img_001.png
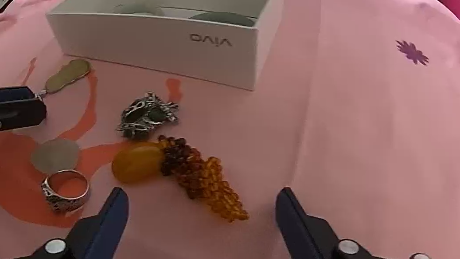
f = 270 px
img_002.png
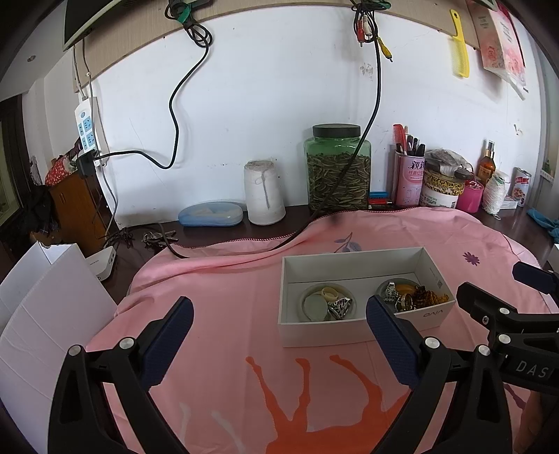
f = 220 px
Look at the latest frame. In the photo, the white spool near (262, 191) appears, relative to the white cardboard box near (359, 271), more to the left.
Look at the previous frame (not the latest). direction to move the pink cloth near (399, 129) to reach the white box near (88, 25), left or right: left
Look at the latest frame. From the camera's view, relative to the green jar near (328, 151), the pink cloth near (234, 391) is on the left.
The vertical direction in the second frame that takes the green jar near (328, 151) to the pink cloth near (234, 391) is down.
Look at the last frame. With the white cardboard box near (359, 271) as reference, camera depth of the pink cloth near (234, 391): closer.
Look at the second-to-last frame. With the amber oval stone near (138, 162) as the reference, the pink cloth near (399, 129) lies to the right in the picture.
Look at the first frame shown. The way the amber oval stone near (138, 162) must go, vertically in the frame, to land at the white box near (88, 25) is up.
